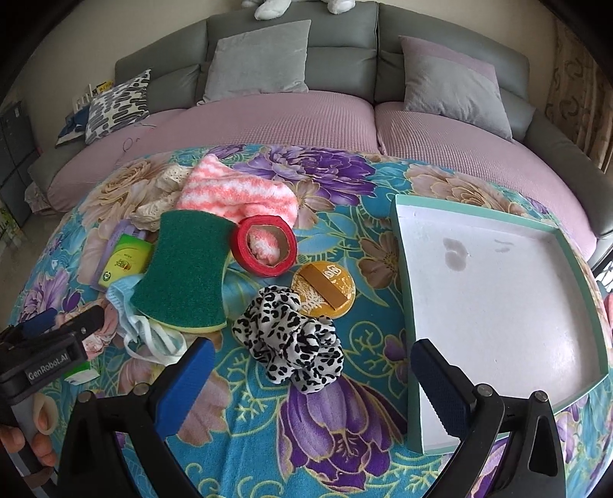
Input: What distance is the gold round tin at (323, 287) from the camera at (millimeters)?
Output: About 176 millimeters.
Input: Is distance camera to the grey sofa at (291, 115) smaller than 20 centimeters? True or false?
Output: False.
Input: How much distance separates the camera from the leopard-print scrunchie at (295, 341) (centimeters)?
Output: About 12.8 centimeters.
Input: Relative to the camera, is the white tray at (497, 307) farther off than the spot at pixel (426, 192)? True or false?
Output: False.
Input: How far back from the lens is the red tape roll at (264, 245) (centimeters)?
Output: About 20.8 centimeters.
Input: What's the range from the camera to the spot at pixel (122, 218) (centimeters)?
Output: About 25.7 centimeters.
